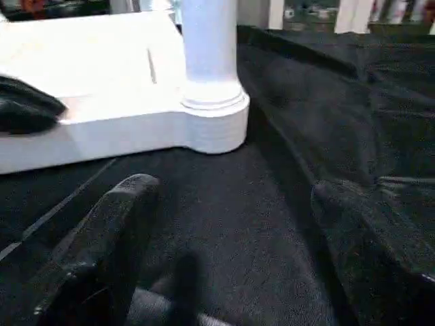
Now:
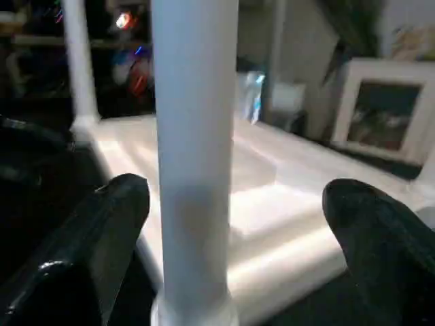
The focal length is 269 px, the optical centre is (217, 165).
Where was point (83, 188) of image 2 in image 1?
out of view
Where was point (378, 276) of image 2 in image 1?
on the gripper
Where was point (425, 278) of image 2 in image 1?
on the gripper
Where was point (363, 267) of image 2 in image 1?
on the gripper
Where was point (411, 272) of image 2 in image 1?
on the gripper
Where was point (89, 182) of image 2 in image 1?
out of view
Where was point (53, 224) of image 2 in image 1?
out of view
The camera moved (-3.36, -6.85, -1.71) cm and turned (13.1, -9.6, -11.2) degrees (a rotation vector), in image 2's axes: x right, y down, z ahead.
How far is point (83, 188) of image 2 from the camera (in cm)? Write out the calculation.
Match in image 1: out of view, so can't triangulate
Depth ≈ 32.8 cm
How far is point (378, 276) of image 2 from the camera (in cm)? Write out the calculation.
Match in image 1: it moves with the camera, so can't triangulate
Depth ≈ 6.8 cm
